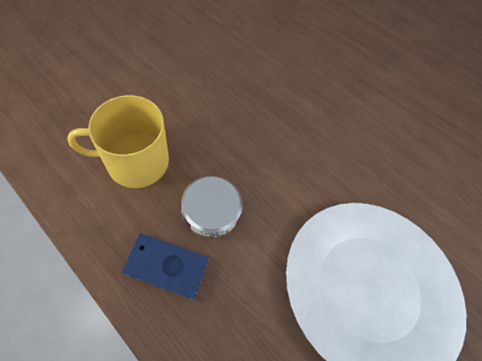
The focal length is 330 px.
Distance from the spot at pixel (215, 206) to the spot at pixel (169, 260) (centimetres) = 10
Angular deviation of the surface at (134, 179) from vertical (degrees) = 0
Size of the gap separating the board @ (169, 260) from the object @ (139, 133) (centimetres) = 7
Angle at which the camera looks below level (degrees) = 63
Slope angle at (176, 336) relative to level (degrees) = 0
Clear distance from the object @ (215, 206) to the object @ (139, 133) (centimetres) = 5
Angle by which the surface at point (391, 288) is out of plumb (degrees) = 90
